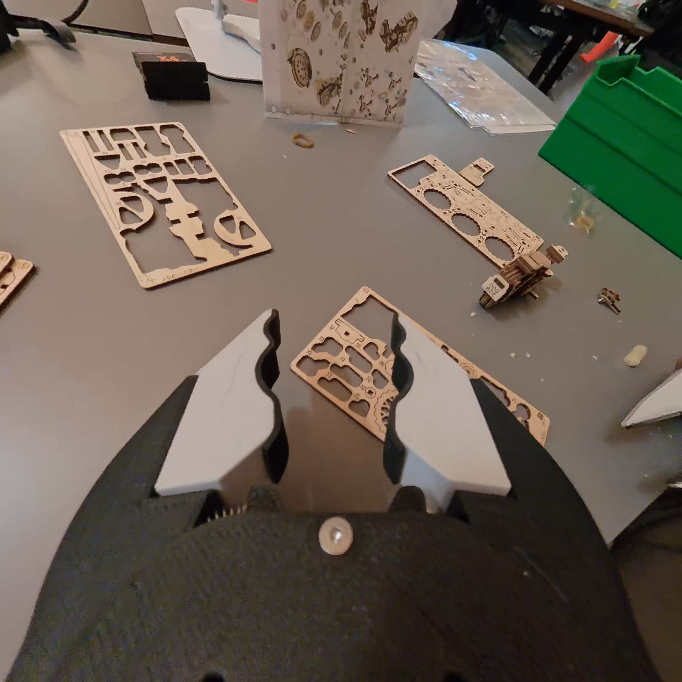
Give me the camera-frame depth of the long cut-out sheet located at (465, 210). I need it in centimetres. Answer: That's 30.7 centimetres.
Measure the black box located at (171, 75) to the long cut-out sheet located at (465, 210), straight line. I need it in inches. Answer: Approximately 12.2 inches.
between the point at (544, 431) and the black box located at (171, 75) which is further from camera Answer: I'd go with the black box located at (171, 75).
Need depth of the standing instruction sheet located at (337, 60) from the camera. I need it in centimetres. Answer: 29.0 centimetres from the camera.
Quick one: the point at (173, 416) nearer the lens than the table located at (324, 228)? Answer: yes
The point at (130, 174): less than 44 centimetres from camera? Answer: yes
